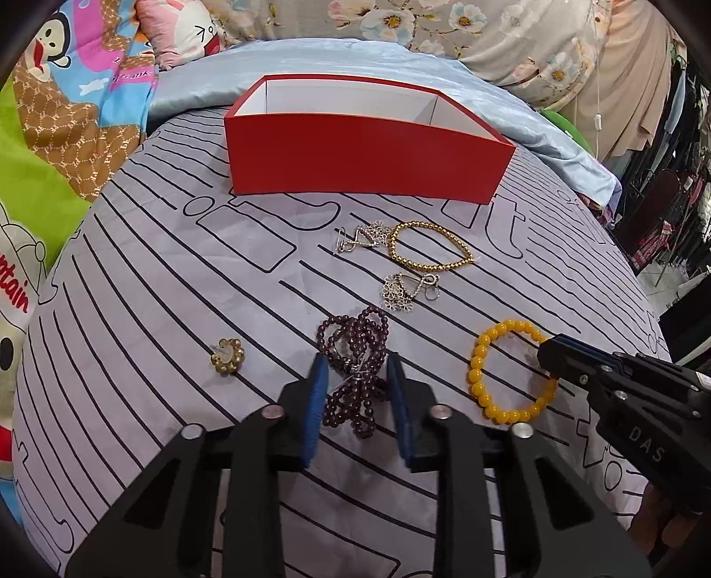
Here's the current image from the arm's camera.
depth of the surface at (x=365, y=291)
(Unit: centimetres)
roughly 15.8 centimetres
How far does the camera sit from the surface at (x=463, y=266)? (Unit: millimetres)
roughly 182 millimetres
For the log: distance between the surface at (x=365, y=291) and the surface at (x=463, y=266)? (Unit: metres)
roughly 0.077 metres
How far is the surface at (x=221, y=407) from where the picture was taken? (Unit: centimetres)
roughly 10.8 centimetres
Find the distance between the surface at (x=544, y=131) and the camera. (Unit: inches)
roughly 19.8 inches
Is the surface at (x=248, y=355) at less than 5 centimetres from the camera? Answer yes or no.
no
